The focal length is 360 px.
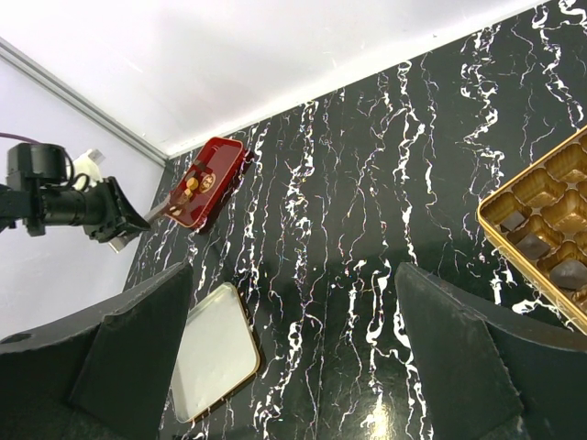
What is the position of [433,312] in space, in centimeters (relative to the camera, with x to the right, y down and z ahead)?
(4.1, 2.7, 10.8)

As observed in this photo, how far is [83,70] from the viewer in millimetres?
845

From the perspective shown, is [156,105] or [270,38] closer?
[270,38]

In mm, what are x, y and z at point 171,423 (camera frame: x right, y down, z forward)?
(-216, 344, 612)

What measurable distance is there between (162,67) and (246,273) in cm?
51.4

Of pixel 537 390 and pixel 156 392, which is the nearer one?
pixel 537 390

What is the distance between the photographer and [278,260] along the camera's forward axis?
2.113 feet

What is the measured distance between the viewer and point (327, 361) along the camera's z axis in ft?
1.661

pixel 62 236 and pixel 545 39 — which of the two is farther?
pixel 62 236

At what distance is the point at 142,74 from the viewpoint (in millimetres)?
836

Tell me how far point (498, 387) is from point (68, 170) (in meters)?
0.696

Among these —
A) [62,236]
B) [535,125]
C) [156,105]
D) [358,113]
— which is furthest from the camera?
[156,105]

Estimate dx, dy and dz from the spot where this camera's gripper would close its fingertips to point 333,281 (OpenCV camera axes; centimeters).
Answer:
(5.8, 7.1, 41.2)

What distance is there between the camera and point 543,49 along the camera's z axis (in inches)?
21.19

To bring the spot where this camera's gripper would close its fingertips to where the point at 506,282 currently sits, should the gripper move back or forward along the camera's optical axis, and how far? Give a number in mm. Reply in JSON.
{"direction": "forward", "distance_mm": 275}

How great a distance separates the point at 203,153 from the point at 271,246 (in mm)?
397

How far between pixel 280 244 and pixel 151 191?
588mm

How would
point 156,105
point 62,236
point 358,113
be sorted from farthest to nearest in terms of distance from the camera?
point 156,105 → point 62,236 → point 358,113

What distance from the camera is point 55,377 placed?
2.60 inches

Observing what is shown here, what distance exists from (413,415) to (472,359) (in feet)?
1.299

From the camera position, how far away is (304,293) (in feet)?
1.907

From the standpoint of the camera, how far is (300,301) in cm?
57.9

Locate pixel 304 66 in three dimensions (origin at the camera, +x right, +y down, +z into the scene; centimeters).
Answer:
(1.7, -33.8, 76.7)

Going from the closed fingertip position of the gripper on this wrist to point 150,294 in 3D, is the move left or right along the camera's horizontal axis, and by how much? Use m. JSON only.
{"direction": "left", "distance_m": 0.042}

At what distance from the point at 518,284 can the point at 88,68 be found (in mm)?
969

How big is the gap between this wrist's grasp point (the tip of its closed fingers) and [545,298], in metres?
0.378

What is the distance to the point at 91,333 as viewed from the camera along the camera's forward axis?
7.9 cm
